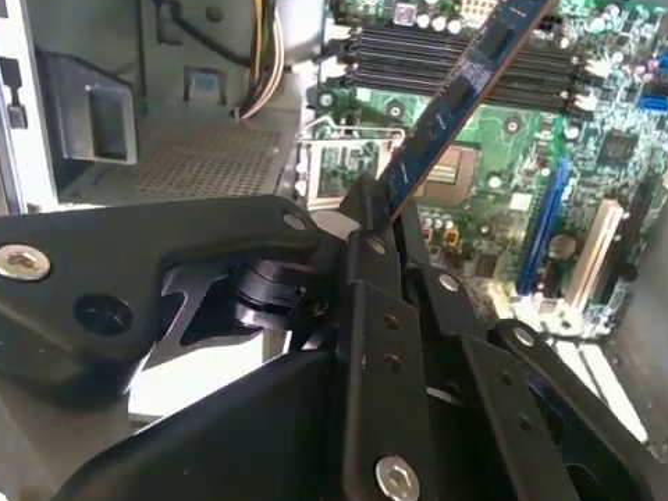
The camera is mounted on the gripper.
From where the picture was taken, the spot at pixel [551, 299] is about 0.403 meters away.
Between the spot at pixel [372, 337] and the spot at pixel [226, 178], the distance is 0.184 meters.
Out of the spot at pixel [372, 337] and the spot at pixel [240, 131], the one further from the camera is the spot at pixel [240, 131].
